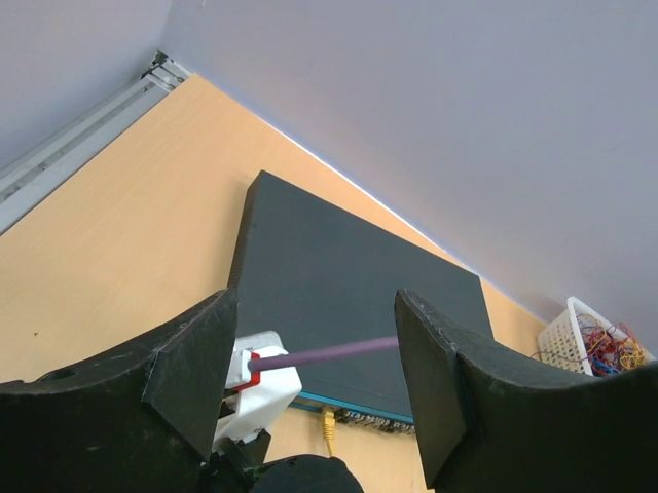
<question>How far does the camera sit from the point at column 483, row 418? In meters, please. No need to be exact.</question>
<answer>Maybe 0.07 m.</answer>
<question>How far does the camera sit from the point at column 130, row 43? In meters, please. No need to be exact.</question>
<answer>Maybe 0.52 m.</answer>
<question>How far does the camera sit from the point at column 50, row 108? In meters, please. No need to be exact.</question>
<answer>Maybe 0.43 m.</answer>
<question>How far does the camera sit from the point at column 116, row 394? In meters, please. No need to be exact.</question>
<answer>Maybe 0.07 m.</answer>
